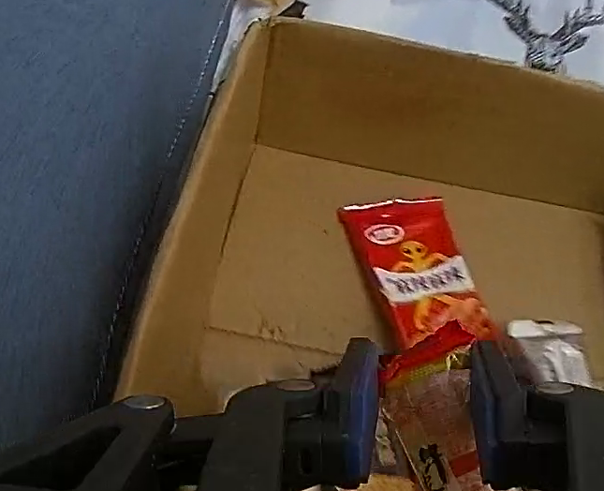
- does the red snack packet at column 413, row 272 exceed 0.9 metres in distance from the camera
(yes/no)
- No
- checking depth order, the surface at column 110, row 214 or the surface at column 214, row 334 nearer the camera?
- The surface at column 110, row 214
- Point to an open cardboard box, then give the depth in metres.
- column 484, row 114, 0.378 metres
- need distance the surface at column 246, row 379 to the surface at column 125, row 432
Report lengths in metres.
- ~0.254 metres
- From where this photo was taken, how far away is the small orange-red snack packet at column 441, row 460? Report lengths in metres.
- ~0.143 metres
